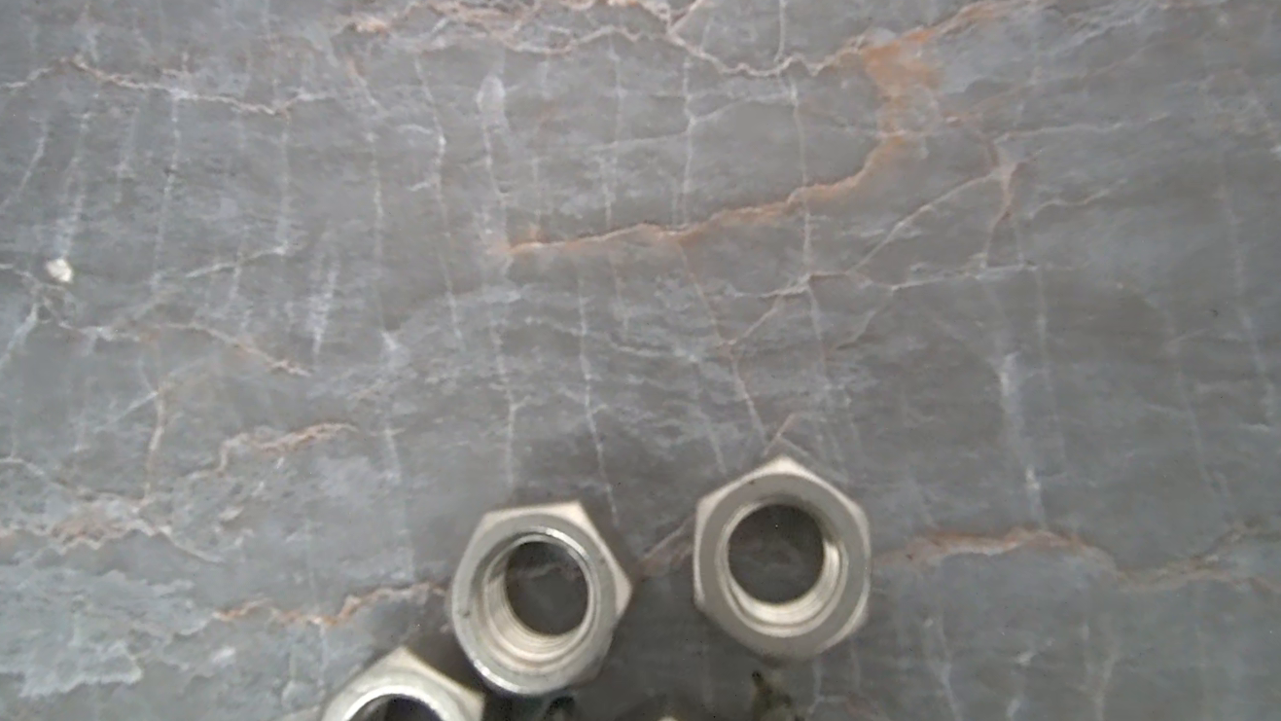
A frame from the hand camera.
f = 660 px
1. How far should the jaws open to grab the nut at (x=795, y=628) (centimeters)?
2.3
